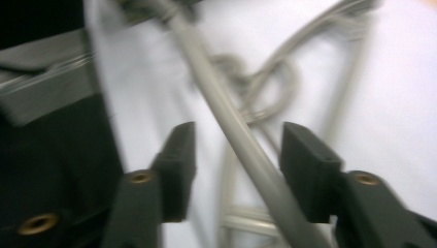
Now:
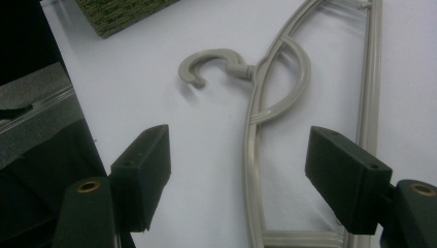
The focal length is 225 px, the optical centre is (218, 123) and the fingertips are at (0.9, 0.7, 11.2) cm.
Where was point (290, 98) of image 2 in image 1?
[277, 106]
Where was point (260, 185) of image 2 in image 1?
[236, 174]
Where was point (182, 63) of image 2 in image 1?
[193, 65]
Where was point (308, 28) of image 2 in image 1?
[305, 49]
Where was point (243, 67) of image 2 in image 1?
[243, 76]
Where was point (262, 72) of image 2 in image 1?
[258, 82]
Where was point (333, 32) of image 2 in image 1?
[325, 55]
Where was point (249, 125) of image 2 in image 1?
[239, 124]
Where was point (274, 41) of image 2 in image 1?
[273, 57]
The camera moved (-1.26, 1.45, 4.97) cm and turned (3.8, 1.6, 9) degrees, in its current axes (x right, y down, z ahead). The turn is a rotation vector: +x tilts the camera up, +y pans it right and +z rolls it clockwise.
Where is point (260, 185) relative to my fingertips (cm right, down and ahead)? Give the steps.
In image 1: (236, 174)
Lens distortion: small
With the camera's turn undone = (236, 174) rotated by (-3.8, -1.6, -9) degrees = (239, 187)
Parallax in x = 239 - 260 = -21 px
Pixels from centre = 239 - 218 = 21 px
Depth = (focal length · move right - pixels from centre · move ahead) / parallax = (225 · (-1.26) - 21 · 4.97) / (-21) = (-283.5 - 104.37) / (-21) = -387.87 / (-21) = 18.5 cm
Right of the camera = (x - centre x) · depth / focal length = (260 - 218) · 18.5 / 225 = 3.5 cm
Down from the camera = (y - centre y) · depth / focal length = (185 - 123) · 18.5 / 225 = 5.1 cm
Offset = (right, down, depth) - fingertips = (3.5, 5.1, 18.5) - (0.9, 0.7, 11.2) = (2.6, 4.4, 7.3) cm
Between the fingers? no
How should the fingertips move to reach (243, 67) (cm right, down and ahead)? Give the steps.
In image 1: (243, 76)
Lens distortion: small
With the camera's turn undone = (243, 76) rotated by (-3.8, -1.6, -9) degrees = (230, 89)
Parallax in y = 89 - 67 = 22 px
Pixels from centre = 89 - 123 = -34 px
Depth = (focal length · move down - pixels from centre · move ahead) / parallax = (225 · 1.45 - (-34) · 4.97) / 22 = (326.25 - (-168.98)) / 22 = 495.23 / 22 = 22.5 cm
Right of the camera = (x - centre x) · depth / focal length = (243 - 218) · 22.5 / 225 = 2.5 cm
Down from the camera = (y - centre y) · depth / focal length = (67 - 123) · 22.5 / 225 = -5.6 cm
Offset = (right, down, depth) - fingertips = (2.5, -5.6, 22.5) - (0.9, 0.7, 11.2) = (1.6, -6.3, 11.3) cm
Between the fingers? no
